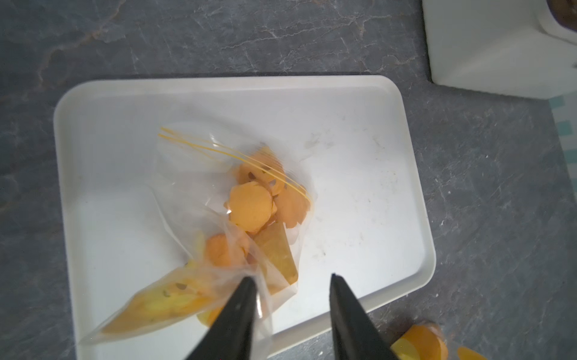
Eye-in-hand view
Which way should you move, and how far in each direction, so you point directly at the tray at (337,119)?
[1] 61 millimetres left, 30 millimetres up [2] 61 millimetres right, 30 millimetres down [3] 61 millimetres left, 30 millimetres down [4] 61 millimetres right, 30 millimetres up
4
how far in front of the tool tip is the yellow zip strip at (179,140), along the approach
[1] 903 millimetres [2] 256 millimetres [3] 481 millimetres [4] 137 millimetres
4
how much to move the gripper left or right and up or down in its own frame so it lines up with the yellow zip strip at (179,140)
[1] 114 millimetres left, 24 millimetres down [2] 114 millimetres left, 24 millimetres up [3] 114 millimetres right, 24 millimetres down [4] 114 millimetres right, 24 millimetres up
2
